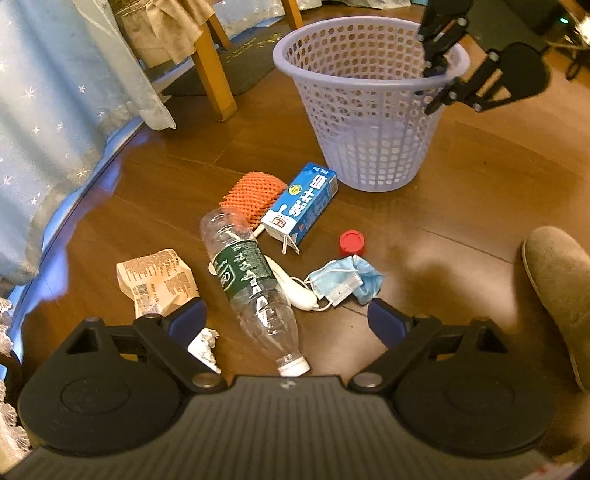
estimated 3D distance, the point at (267, 342) to the blue rectangular milk carton at (301, 209): 17.4cm
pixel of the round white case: No round white case in view
crumpled white tissue position in the image: (205, 345)
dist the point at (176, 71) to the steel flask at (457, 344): No steel flask in this image
the red round cap camera range: 33.9cm
camera depth of the glossy brown wood-plank floor at (461, 207): 35.2cm
measured depth of the point at (365, 272): 30.3cm
